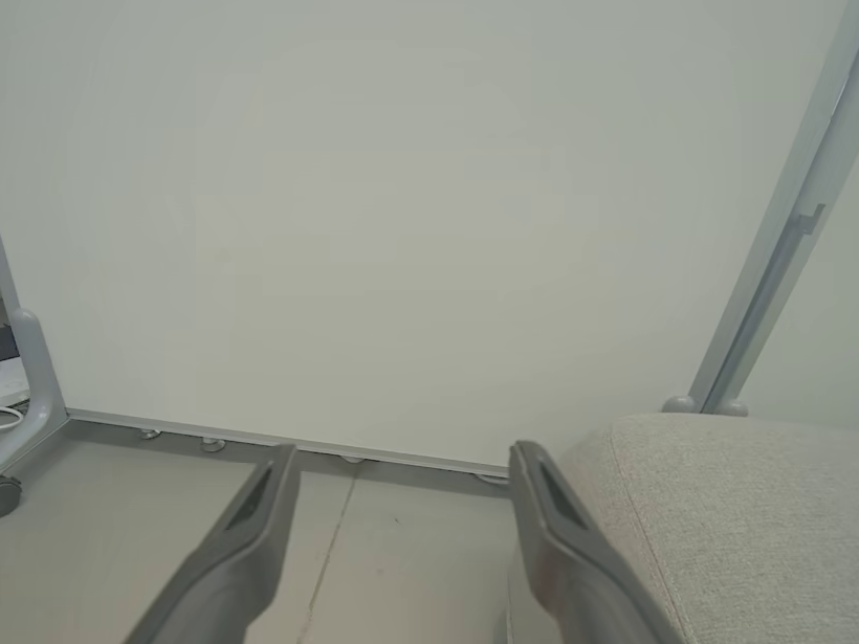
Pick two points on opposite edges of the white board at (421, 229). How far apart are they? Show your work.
True span ≈ 92.4 cm
Edge pixels: (0, 229), (755, 229)
Apparent span = 755 - 0 = 755 px
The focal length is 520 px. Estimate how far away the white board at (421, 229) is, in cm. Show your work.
Depth = focal length · true span / apparent span = 520 · 92.4 / 755 = 63.6 cm
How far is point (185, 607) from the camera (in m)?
0.070
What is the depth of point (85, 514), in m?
0.711
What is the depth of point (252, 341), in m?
0.717
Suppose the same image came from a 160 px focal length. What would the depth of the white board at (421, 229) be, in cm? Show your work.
Depth = focal length · true span / apparent span = 160 · 92.4 / 755 = 19.6 cm
